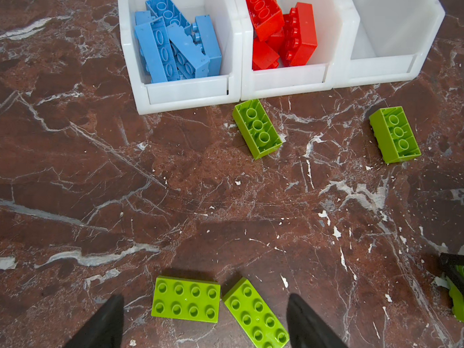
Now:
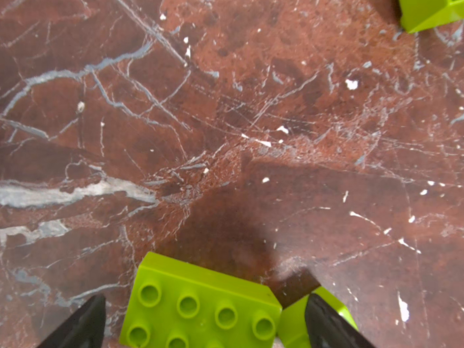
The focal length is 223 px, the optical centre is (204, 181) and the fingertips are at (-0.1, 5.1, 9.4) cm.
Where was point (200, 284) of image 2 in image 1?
[183, 280]
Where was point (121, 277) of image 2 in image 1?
[147, 291]
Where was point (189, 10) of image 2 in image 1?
[164, 165]
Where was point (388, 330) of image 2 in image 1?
[280, 294]
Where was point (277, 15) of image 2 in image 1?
[201, 161]
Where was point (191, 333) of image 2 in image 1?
[181, 302]
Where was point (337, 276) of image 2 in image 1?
[249, 271]
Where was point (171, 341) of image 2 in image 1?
[174, 308]
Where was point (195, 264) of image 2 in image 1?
[181, 277]
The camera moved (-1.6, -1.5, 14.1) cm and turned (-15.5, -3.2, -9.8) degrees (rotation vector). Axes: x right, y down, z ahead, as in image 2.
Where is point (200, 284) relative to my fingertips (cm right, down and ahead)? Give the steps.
Same point in image 1: (183, 280)
Lens distortion: small, but non-square pixels can throw off triangulation
Depth ≈ 9.3 cm
Right of the camera ≈ -0.2 cm
Down from the camera ≈ 4.0 cm
From the fingertips = (right, down, depth) - fingertips = (-0.2, 4.0, 9.3) - (-0.1, 5.1, 9.4) = (-0.1, -1.1, -0.1) cm
Between the fingers? maybe
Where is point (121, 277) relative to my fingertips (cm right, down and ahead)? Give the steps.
Same point in image 1: (147, 291)
Lens distortion: small, but non-square pixels can throw off triangulation
Depth ≈ 11.1 cm
Right of the camera ≈ -4.1 cm
Down from the camera ≈ 4.4 cm
From the fingertips = (right, down, depth) - fingertips = (-4.1, 4.4, 11.1) - (-0.1, 5.1, 9.4) = (-4.0, -0.7, 1.7) cm
Between the fingers? no
